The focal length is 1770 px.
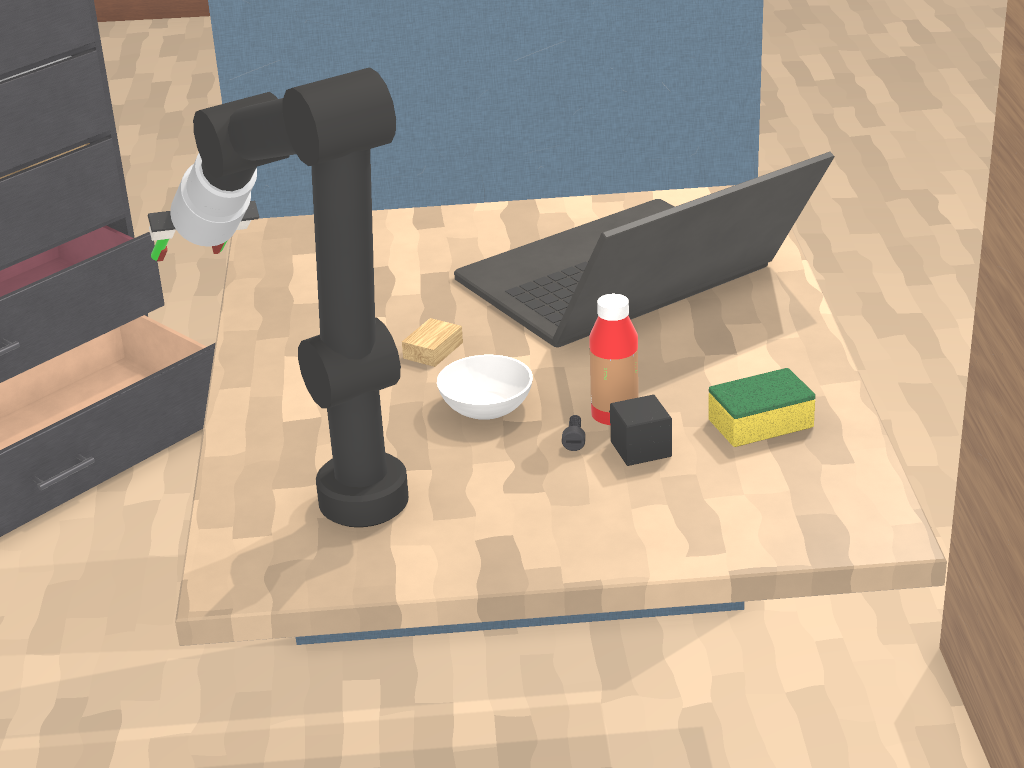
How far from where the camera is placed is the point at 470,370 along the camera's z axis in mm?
1808

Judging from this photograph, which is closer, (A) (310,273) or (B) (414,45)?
(A) (310,273)

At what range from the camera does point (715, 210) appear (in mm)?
1812

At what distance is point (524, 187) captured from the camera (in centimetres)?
233.6

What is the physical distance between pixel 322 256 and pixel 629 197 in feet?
2.547

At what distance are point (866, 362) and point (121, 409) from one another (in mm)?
1372

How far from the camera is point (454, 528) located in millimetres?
1612

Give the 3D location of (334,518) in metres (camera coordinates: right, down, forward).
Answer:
(-0.162, 0.123, 1.619)

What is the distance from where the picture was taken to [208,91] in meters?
4.654

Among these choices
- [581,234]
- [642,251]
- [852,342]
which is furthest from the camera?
[852,342]

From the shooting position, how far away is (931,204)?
3.900 metres

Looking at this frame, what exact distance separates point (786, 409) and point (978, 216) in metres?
2.296

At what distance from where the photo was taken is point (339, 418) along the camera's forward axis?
1578 mm

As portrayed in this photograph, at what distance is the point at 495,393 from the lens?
70.91 inches

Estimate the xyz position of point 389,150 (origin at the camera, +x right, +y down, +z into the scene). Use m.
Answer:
(-0.158, -0.302, 2.295)

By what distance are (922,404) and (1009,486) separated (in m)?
0.972

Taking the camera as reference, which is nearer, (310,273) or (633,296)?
(633,296)
